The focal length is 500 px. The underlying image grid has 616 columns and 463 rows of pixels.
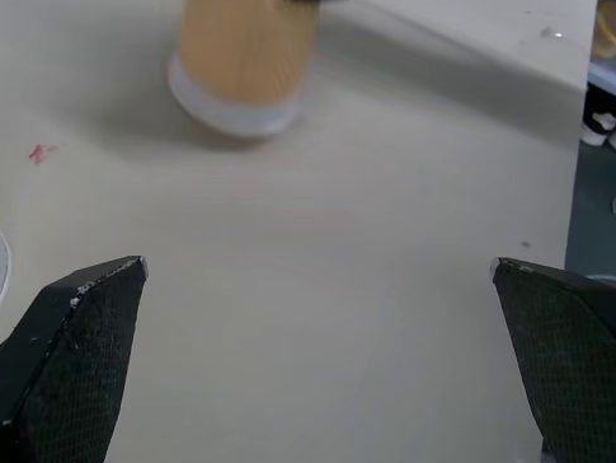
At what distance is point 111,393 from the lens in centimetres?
7.9

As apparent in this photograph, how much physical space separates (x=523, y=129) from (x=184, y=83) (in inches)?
8.73

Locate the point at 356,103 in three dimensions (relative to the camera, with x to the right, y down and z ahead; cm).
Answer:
(2.8, -7.6, 30.4)

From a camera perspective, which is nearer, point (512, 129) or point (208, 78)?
point (208, 78)

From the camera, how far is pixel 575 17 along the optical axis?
465mm

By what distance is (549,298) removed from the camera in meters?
0.084

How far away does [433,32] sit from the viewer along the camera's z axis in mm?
380

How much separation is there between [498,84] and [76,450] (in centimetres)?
36.5

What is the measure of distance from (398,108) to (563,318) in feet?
0.821

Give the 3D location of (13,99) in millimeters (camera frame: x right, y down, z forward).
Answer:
(-144, -65, 237)

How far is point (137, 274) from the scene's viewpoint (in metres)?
0.096

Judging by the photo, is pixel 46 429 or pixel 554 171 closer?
pixel 46 429

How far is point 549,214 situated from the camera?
11.71 inches

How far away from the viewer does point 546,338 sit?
85 millimetres

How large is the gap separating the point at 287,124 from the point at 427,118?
0.095m

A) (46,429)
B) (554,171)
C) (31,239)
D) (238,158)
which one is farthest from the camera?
(554,171)

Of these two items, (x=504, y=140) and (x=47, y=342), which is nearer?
(x=47, y=342)

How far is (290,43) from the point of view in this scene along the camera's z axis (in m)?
0.221

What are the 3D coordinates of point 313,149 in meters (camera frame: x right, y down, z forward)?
(0.002, -0.044, 0.273)

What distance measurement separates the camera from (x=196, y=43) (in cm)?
22.6

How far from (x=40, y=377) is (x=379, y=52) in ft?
1.071

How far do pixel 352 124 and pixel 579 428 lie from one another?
23.6cm

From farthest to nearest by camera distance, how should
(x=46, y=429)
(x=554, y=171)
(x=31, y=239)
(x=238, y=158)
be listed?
1. (x=554, y=171)
2. (x=238, y=158)
3. (x=31, y=239)
4. (x=46, y=429)
